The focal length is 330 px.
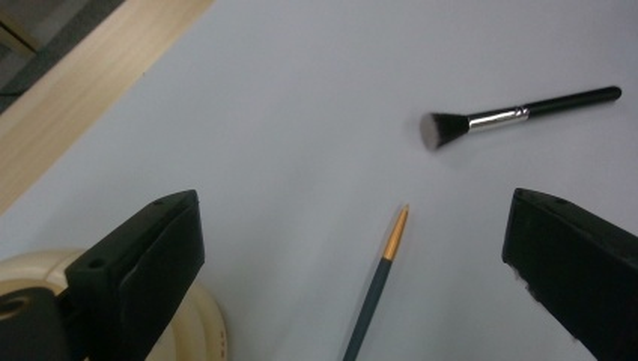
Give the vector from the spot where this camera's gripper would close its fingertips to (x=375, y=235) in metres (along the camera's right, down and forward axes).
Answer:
(0.028, 0.029, 0.105)

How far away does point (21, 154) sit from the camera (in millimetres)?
276

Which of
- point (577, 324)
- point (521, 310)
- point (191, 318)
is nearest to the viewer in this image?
point (577, 324)

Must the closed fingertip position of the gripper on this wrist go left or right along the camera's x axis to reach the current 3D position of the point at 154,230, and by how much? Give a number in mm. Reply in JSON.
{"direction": "left", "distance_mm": 45}

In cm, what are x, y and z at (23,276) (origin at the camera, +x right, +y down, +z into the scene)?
(-11.2, 3.6, 12.2)

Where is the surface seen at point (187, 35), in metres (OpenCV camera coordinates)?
(-0.116, -0.128, 0.285)

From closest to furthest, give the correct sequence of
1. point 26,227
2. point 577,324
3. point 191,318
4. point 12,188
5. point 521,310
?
point 577,324 → point 191,318 → point 521,310 → point 26,227 → point 12,188

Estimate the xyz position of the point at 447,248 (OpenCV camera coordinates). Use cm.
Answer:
(8.4, 4.5, 21.3)

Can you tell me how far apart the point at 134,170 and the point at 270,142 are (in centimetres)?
10.3

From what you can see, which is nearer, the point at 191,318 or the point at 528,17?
the point at 191,318

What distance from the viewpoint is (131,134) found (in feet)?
0.831

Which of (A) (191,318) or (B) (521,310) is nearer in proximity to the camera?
(A) (191,318)

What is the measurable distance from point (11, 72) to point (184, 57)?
4.378ft

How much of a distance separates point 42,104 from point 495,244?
0.391 m

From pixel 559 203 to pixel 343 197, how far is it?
0.156 metres

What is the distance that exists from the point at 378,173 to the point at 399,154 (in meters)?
0.022

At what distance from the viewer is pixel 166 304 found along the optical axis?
2.88 inches

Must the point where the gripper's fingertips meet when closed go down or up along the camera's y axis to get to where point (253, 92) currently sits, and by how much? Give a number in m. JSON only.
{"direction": "up", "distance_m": 0.078}

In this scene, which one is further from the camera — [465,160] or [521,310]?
[465,160]

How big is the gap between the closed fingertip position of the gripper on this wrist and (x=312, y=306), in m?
0.117

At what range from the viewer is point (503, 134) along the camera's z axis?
0.784 ft

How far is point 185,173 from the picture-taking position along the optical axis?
0.240m

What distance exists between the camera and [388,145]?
0.788 ft

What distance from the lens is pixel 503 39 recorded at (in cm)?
26.7

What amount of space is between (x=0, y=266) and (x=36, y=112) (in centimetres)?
23.2

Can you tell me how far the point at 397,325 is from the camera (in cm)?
19.8

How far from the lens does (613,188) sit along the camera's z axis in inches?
8.72
